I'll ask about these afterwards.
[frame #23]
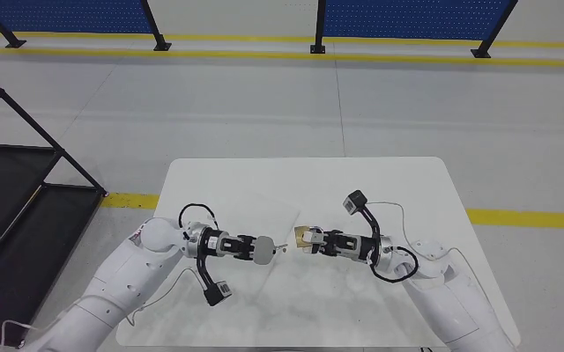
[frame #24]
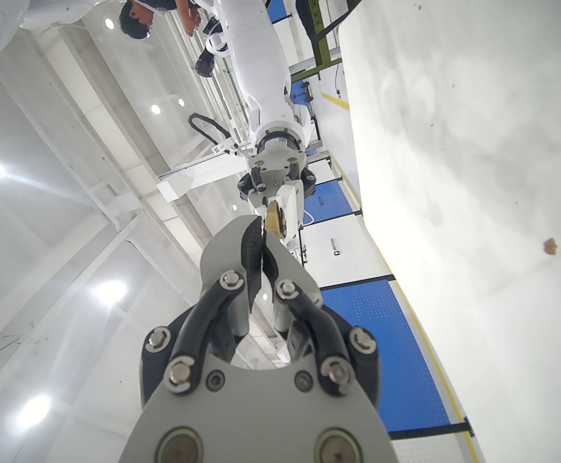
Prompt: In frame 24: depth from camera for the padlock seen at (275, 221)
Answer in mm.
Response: 181 millimetres

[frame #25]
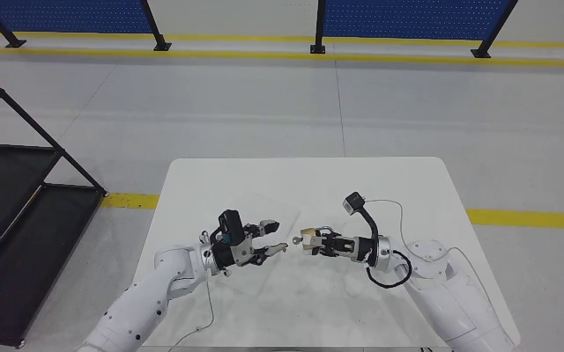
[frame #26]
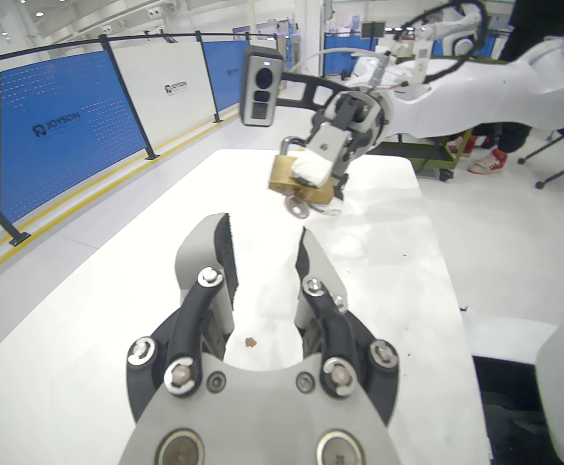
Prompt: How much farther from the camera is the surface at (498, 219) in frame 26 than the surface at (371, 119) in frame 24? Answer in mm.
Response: 809 millimetres

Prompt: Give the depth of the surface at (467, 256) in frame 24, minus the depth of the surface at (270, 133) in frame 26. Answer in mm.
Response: -2570 millimetres

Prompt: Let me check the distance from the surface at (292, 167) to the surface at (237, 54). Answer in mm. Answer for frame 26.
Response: 4398 millimetres

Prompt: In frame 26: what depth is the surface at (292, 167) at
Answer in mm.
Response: 136 millimetres

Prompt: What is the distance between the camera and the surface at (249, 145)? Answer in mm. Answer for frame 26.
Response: 2534 millimetres

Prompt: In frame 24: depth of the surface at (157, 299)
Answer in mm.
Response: 3481 millimetres

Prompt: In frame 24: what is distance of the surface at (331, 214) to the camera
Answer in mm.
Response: 3796 millimetres

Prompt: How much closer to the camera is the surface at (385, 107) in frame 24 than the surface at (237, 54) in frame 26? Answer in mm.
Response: 3000 millimetres

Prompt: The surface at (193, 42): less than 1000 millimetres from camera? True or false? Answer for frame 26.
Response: False

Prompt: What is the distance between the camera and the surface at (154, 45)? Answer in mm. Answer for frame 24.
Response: 3940 millimetres

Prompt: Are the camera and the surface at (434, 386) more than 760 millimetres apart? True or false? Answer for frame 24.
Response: True

